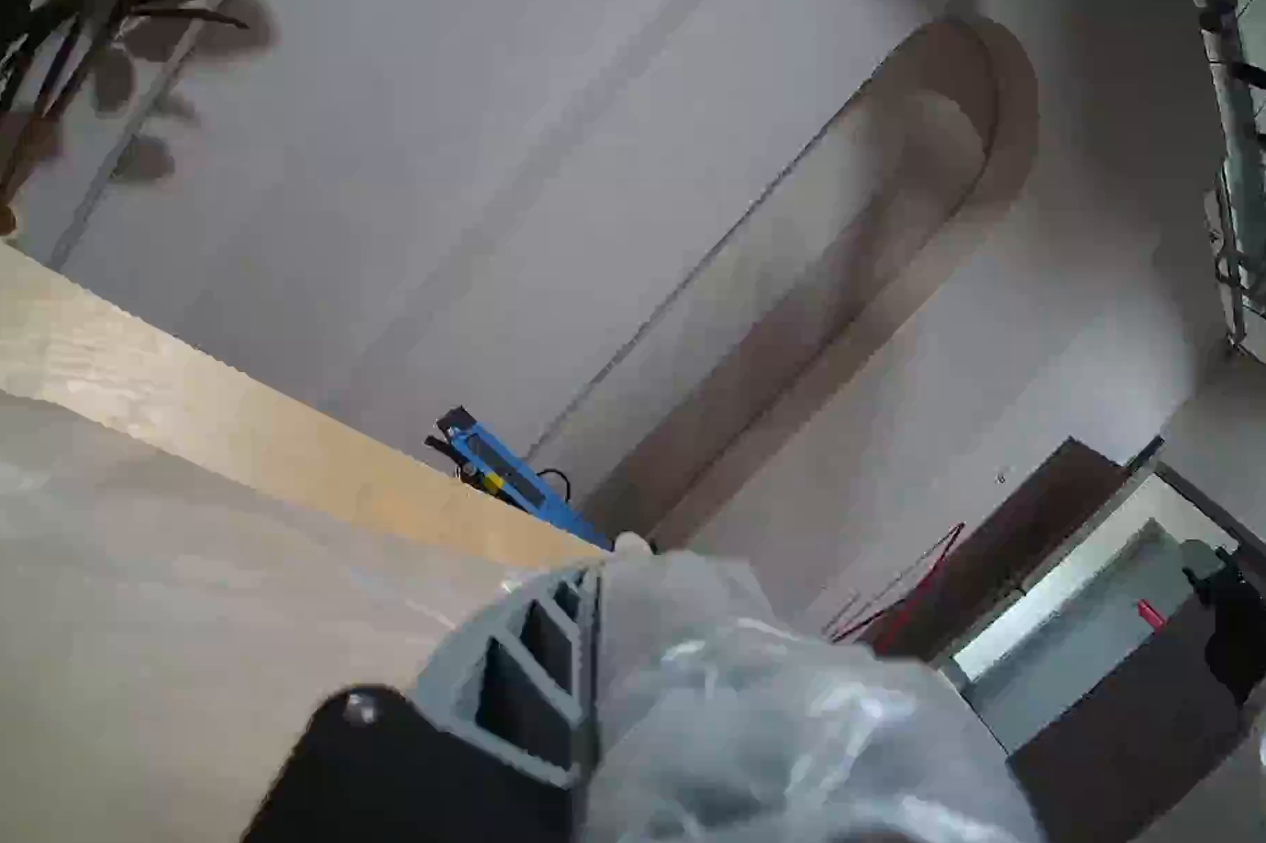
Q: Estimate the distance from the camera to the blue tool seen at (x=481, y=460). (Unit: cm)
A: 159.6 centimeters
